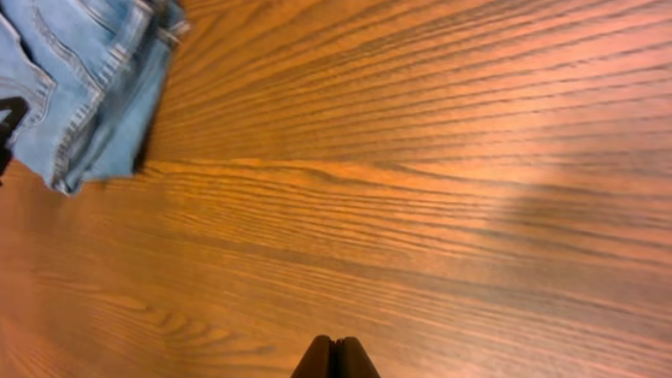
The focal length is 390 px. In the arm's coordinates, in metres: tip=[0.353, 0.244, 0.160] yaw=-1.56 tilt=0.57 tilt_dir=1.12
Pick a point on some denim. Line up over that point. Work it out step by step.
Denim: pixel (71, 53)
Going straight down, the gripper lands at: (473, 226)
Offset right in the image ≈ -0.371 m
Offset up in the image ≈ 0.134 m
Image right, in the arm's axes = (cos(yaw), sin(yaw)) = (cos(-1.56), sin(-1.56)) = (0.011, -1.000)
Image up, in the arm's axes = (-sin(yaw), cos(yaw)) = (1.000, 0.011)
Move = offset right × image right + offset up × image up = -0.371 × (0.011, -1.000) + 0.134 × (1.000, 0.011) = (0.130, 0.372) m
Goal = tip + move = (0.353, 0.244) + (0.130, 0.372) = (0.483, 0.616) m
Distance to move = √(0.130² + 0.372²) = 0.394 m
Lined up before moving (within 0.02 m)? 0.394 ≥ 0.02, so no
